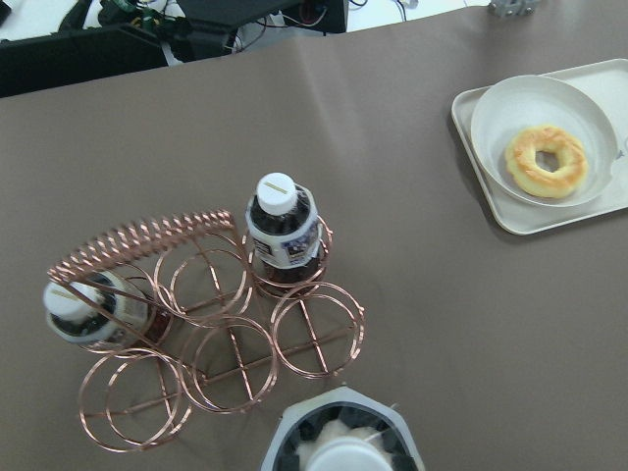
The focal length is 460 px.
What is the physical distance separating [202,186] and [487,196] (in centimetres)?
37.8

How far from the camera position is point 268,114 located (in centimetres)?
64.9

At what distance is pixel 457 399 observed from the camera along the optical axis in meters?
0.52

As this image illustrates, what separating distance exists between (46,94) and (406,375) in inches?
24.81

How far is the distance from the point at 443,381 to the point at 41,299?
1.602 ft

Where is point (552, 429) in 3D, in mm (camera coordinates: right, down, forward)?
(265, 213, 506)

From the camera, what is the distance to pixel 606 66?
2.238 feet

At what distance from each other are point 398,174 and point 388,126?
0.08 metres

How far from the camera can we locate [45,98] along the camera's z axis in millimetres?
658

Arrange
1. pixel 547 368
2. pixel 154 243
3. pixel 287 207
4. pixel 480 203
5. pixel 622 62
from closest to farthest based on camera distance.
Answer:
pixel 154 243 → pixel 287 207 → pixel 547 368 → pixel 480 203 → pixel 622 62

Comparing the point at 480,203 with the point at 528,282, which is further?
the point at 480,203

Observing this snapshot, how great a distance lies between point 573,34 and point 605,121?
169 mm

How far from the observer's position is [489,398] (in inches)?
20.35

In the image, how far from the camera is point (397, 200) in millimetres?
603

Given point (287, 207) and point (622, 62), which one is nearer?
point (287, 207)

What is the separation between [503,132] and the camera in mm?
625

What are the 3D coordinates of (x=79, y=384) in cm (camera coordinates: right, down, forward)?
(-26.8, 16.7, 52.1)

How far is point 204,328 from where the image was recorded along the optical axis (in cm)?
54.3

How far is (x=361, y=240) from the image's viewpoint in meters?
0.58

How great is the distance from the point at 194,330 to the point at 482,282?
353 mm

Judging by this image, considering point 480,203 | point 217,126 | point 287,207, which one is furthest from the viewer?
point 217,126

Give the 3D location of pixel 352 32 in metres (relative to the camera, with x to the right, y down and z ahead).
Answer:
(0.059, -0.316, 0.702)

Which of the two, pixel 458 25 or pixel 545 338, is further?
pixel 458 25
